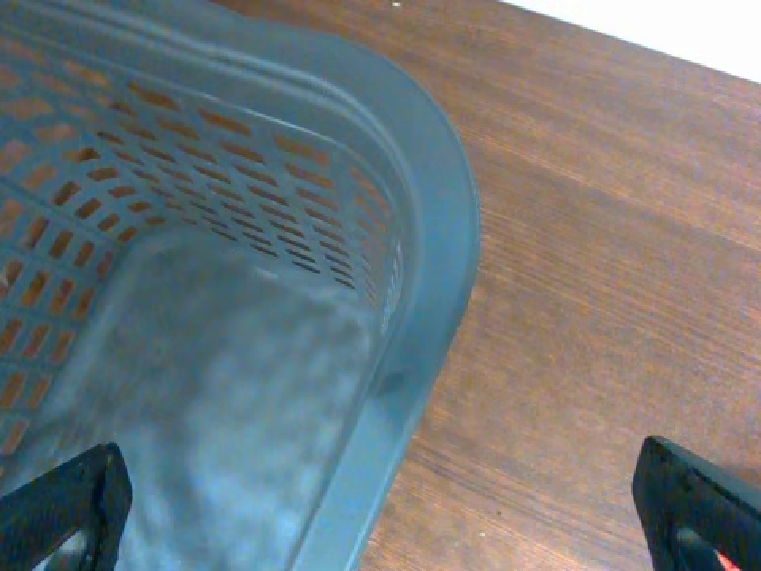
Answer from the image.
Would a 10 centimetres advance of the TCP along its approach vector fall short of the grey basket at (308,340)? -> Yes
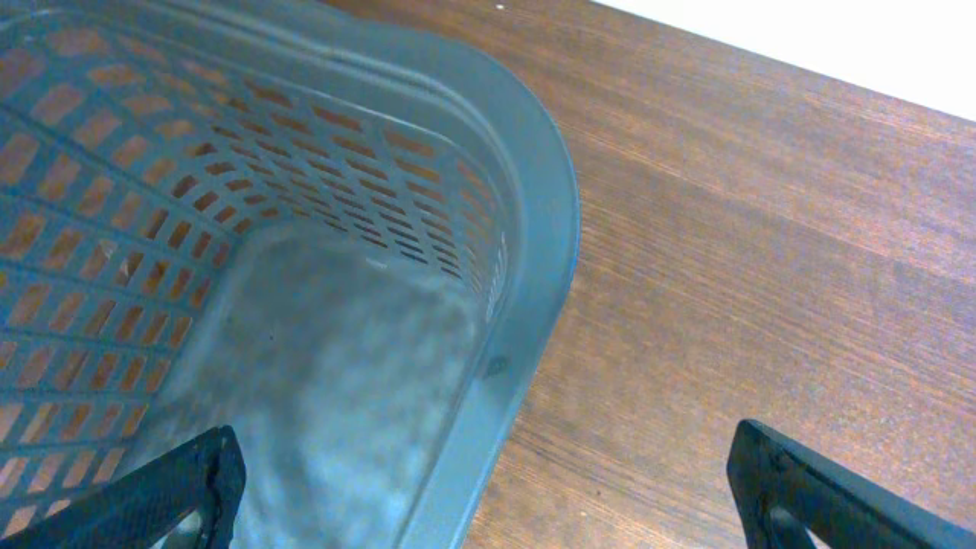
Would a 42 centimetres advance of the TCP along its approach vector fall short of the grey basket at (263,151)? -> No
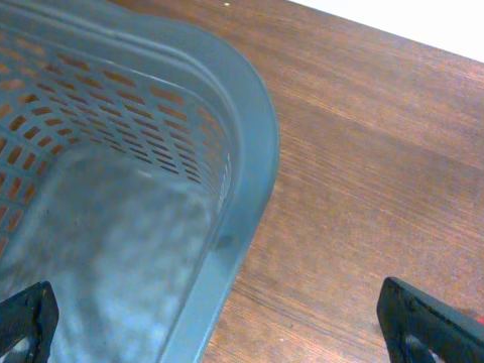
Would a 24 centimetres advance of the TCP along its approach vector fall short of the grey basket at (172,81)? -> No
